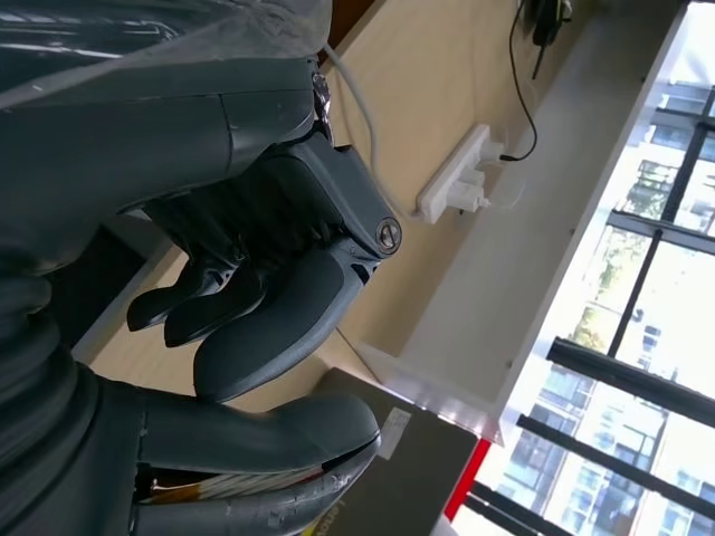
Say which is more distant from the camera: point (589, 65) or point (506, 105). Point (589, 65)
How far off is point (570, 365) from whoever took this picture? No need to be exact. Roughly 3.0 m
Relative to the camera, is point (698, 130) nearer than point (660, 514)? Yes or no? No
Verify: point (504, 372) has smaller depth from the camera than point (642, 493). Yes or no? Yes
